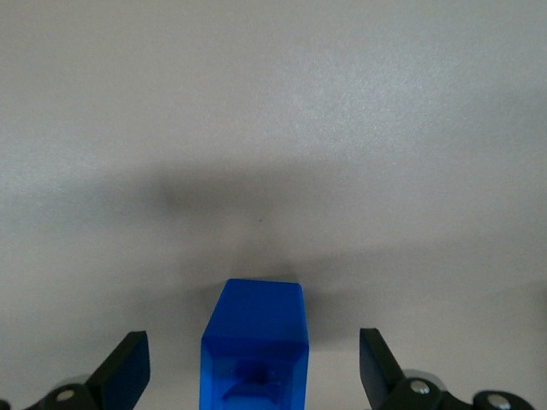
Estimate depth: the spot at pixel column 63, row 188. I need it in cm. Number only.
21.1
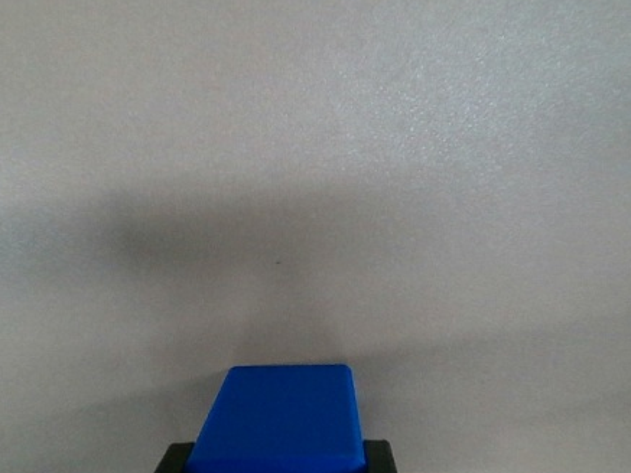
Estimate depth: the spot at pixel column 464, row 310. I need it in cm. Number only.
20.0
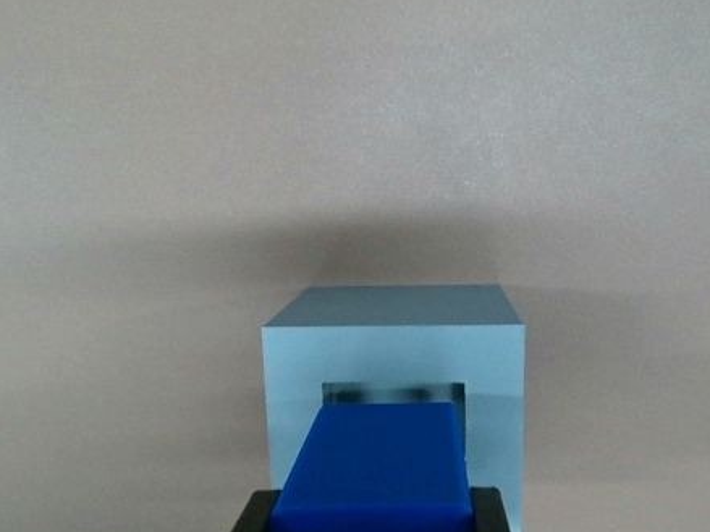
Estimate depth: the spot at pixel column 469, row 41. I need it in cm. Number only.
27.0
